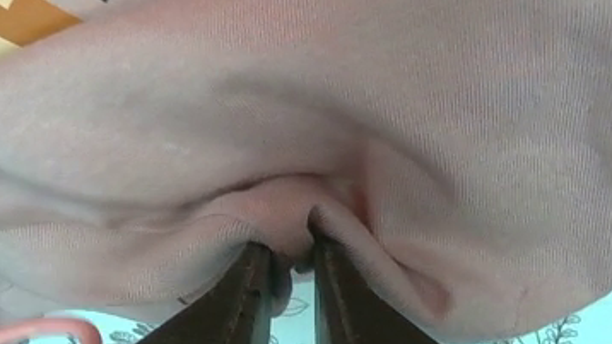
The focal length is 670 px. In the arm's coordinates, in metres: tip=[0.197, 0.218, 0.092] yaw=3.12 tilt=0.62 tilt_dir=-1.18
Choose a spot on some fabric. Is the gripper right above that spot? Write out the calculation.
Fabric: pixel (440, 41)
Spot straight below the gripper: (293, 252)
Offset right in the picture: about 0.029 m
Offset up in the picture: about 0.047 m
Picture right, in the arm's axes = (cos(yaw), sin(yaw)) = (cos(3.12), sin(3.12)) = (-1.000, 0.022)
Picture up, in the arm's axes = (-sin(yaw), cos(yaw)) = (-0.022, -1.000)
Move = offset right * picture right + offset up * picture up = 0.029 * (-1.000, 0.022) + 0.047 * (-0.022, -1.000) = (-0.030, -0.046) m
Goal = tip + move = (0.197, 0.218) + (-0.030, -0.046) = (0.167, 0.172) m
Length of the move = sqrt((-0.030)^2 + (-0.046)^2) = 0.055 m
Lined up (within 0.02 m)? 0.055 >= 0.02, so no
